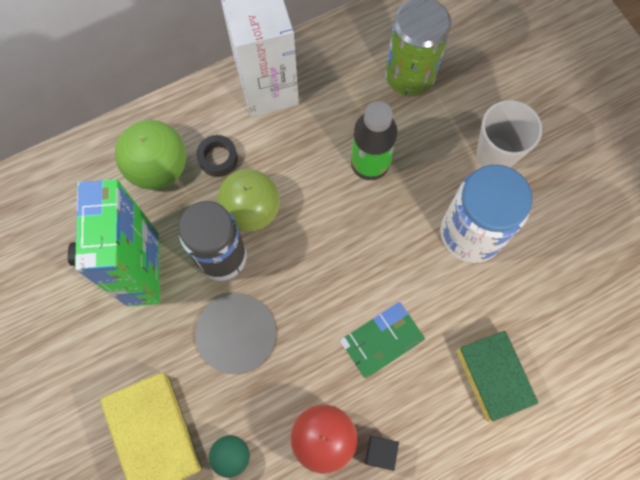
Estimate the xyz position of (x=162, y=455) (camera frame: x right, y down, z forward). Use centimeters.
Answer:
(-16.9, 23.1, 72.3)

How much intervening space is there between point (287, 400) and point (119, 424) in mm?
185

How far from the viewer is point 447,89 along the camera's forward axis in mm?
883

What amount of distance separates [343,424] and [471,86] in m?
0.467

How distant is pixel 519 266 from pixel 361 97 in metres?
0.295

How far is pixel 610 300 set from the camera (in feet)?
2.629

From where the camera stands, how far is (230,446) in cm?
71.4

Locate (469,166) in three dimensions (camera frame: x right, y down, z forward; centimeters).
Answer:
(18.9, -9.3, 85.2)

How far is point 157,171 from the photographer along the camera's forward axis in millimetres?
784

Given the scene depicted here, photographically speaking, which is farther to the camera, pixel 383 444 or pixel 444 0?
pixel 444 0

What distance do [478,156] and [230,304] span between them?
357 millimetres

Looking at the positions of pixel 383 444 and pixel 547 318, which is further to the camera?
pixel 547 318

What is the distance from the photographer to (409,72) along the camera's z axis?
32.36 inches

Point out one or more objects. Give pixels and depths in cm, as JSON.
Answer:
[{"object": "can", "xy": [417, 46], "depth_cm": 76.7}, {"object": "jar", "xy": [212, 240], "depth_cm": 69.5}]

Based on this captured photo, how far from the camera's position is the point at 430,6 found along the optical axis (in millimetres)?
778

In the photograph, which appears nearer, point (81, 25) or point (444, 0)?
point (444, 0)

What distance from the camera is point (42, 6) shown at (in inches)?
38.18

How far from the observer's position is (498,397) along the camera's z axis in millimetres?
742
